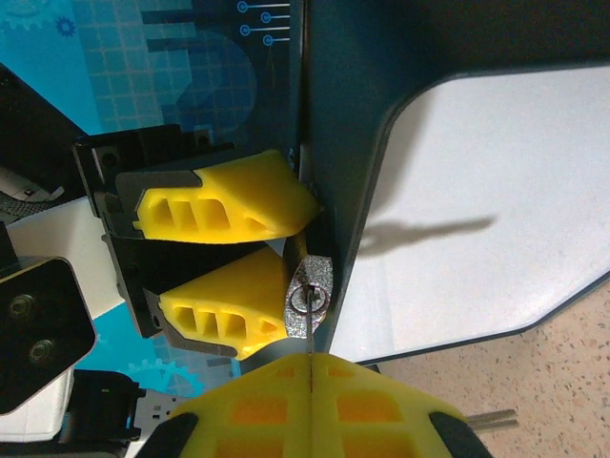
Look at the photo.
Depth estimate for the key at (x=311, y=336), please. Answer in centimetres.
Estimated at 10.8 cm.
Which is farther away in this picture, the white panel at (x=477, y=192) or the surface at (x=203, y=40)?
The surface at (x=203, y=40) is the more distant one.
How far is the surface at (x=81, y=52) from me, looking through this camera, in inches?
That's 24.7 in.
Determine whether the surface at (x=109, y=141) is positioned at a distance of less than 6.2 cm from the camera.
No
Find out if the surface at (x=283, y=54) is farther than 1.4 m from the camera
No
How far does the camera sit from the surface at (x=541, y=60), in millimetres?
Roughly 65 mm.
